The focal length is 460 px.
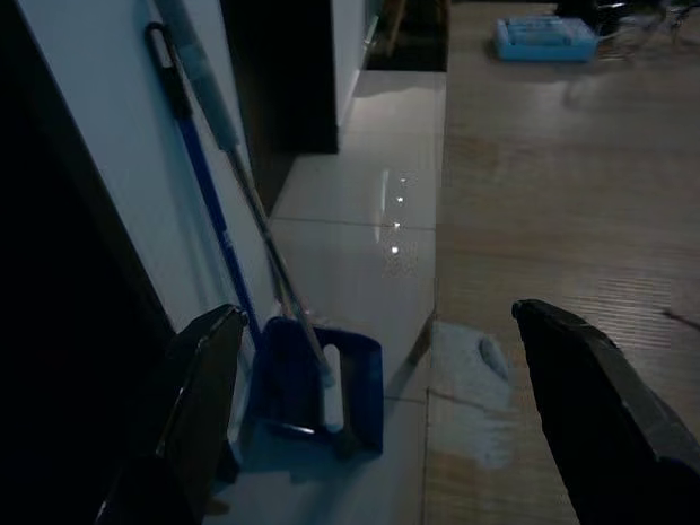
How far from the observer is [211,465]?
0.083 m

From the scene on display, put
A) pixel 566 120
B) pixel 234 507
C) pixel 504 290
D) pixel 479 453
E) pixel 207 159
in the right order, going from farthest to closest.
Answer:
pixel 234 507, pixel 207 159, pixel 566 120, pixel 504 290, pixel 479 453

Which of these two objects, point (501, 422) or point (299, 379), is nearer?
point (501, 422)

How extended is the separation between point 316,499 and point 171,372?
873mm

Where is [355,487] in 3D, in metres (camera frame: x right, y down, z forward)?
(0.009, 0.415, 0.859)

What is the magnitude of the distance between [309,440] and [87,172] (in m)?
0.679

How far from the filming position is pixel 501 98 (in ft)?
1.124

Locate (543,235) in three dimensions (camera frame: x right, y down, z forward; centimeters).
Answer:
(9.5, -1.3, 22.7)

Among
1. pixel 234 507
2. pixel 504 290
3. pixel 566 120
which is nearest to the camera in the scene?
pixel 504 290

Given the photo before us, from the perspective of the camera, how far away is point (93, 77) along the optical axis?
39.8 centimetres

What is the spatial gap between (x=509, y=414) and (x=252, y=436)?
0.848 metres

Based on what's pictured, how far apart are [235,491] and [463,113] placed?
799 millimetres

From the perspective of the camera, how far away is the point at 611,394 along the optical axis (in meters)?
0.073

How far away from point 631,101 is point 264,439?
0.835 meters

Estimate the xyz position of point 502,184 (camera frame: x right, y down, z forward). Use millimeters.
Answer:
(86, -44, 260)

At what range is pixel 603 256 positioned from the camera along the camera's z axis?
21.5cm

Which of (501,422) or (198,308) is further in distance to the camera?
(198,308)

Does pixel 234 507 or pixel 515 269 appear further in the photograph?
pixel 234 507

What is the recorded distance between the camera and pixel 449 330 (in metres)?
0.190

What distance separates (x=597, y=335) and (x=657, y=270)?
0.516ft

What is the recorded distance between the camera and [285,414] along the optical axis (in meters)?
0.875

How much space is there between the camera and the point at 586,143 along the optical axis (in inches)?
11.45

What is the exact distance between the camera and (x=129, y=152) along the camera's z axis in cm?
45.9
